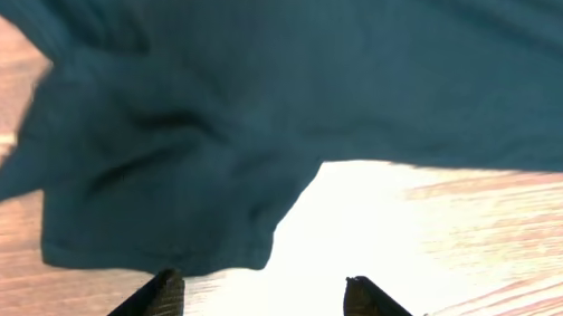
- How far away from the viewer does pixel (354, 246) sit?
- 26.3 centimeters
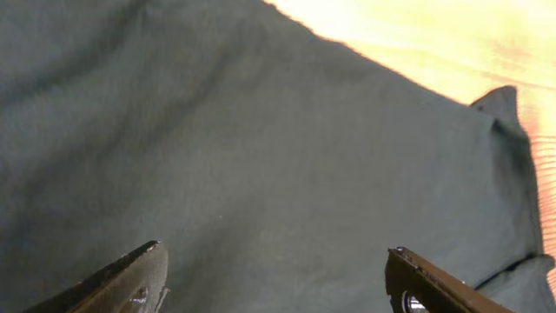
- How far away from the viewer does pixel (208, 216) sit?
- 19.7 centimeters
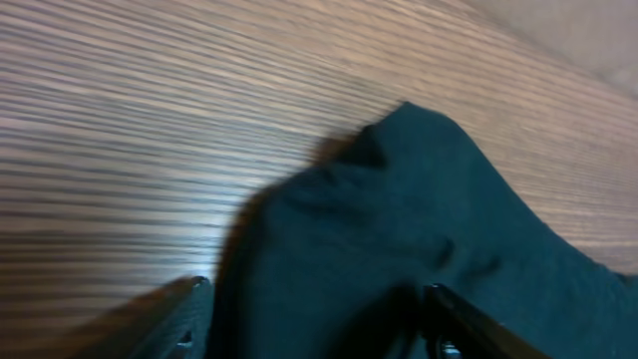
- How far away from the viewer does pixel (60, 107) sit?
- 9.4 centimeters
